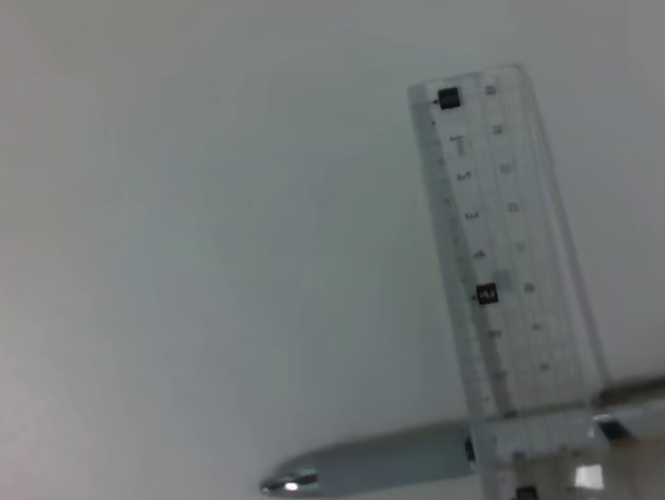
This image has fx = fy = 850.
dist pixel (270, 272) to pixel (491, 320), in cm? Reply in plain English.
The real-world distance between pixel (270, 272) and pixel (491, 320) is approximately 5.9 cm.
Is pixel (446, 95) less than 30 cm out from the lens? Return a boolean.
true
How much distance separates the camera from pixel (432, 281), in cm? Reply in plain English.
The distance from the camera to pixel (432, 281) is 22.1 cm.
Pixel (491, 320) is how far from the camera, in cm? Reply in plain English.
The depth of pixel (491, 320) is 22.0 cm.
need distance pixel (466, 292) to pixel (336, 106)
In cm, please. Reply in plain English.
Between pixel (466, 292) and pixel (336, 106), the distance is 5.8 cm.
